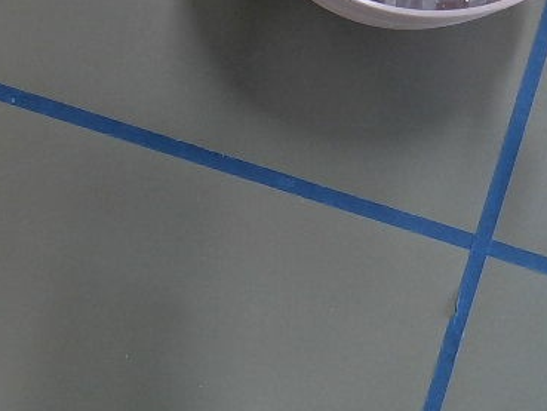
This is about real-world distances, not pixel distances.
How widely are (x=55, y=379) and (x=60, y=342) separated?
2.1 cm

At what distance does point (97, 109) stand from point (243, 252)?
4.77 inches

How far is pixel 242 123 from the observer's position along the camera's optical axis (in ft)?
1.33

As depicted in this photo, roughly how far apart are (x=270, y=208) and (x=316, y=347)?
0.281 feet

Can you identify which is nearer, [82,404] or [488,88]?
[82,404]

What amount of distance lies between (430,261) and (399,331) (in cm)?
4.5

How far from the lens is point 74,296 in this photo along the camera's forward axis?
0.39 meters

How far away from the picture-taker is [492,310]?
407 millimetres

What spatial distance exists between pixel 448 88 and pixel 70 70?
0.23m

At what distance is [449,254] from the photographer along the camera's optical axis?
1.339ft

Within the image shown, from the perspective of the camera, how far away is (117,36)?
0.41 metres

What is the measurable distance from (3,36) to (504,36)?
299 mm

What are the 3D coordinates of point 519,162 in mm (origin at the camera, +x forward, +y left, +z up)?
(415, -146, 26)

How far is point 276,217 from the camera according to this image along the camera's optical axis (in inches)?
15.87

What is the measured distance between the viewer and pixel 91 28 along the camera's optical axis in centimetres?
40.5

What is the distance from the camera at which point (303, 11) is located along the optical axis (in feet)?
1.36

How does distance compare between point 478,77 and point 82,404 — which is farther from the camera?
point 478,77

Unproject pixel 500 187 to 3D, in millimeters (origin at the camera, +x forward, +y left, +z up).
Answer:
(413, -134, 10)

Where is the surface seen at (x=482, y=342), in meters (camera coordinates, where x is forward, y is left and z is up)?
(0.405, -0.122, -0.080)

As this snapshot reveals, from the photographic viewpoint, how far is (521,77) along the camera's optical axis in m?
0.42
